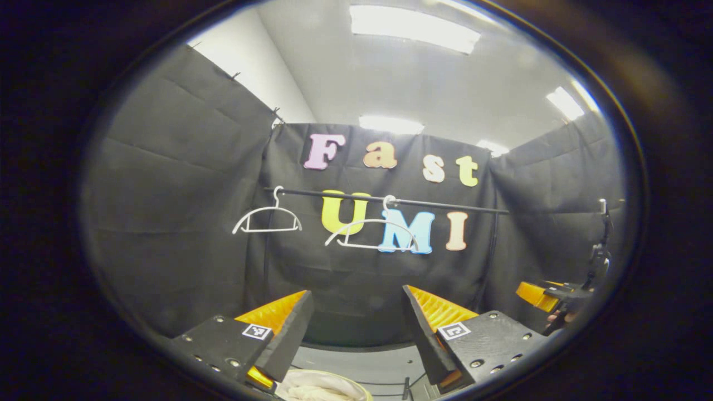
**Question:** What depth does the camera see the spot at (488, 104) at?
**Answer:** 1593 mm

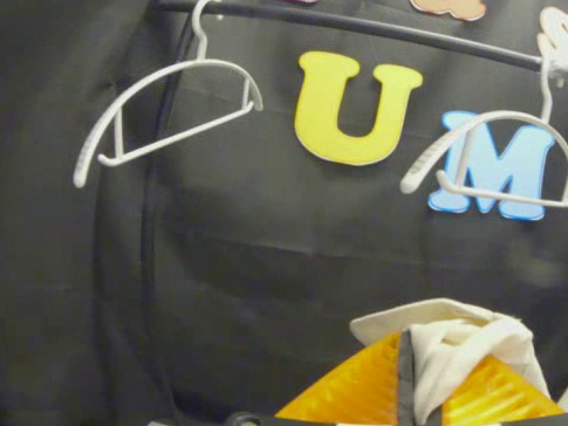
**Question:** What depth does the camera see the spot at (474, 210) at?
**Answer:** 973 mm

